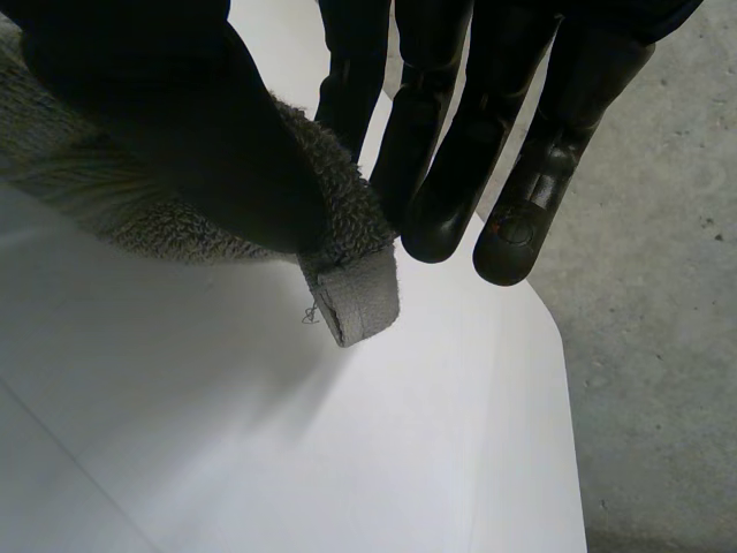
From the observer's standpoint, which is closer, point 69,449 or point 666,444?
point 69,449

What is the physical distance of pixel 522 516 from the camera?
27.7cm

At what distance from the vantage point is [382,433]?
0.21 meters

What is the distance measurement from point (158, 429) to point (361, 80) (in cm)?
12.4

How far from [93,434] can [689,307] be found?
0.65 metres

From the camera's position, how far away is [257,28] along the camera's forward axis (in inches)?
14.64

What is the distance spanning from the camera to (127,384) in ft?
0.45

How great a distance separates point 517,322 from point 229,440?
0.38 m

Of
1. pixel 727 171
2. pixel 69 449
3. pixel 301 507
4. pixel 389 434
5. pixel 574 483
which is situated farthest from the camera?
pixel 727 171

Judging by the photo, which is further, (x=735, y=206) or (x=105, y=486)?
(x=735, y=206)

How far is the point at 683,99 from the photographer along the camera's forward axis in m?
0.49

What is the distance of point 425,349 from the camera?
0.29 m

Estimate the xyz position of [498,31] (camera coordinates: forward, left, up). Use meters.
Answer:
(0.106, -0.031, 0.057)

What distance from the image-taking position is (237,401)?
0.534ft

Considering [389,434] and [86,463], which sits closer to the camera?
[86,463]

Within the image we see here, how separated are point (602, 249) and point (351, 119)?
52.6 centimetres

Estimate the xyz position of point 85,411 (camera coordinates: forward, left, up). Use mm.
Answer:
(124, 77, -38)

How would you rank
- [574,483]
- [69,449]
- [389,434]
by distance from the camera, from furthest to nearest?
[574,483] > [389,434] > [69,449]

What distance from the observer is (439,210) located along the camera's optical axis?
4.76 inches

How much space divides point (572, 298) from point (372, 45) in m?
0.56

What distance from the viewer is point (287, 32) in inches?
16.60

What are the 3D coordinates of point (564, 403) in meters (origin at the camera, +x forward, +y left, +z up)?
(0.459, -0.204, -0.133)

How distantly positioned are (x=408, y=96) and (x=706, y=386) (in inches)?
25.61
